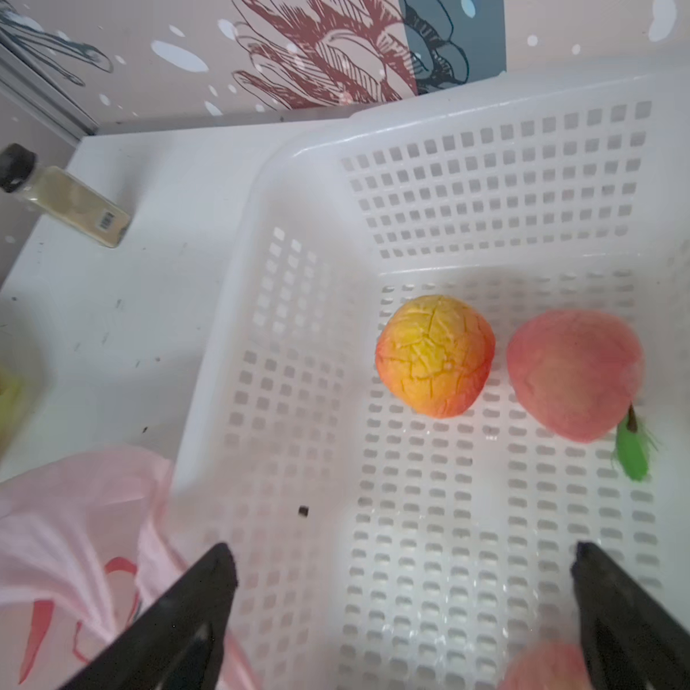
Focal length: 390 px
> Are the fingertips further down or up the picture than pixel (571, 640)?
Up.
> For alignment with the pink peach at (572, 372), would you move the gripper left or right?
Right.
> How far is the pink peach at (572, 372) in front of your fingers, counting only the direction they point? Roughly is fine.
Approx. 4in.
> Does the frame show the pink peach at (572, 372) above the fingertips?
Yes.
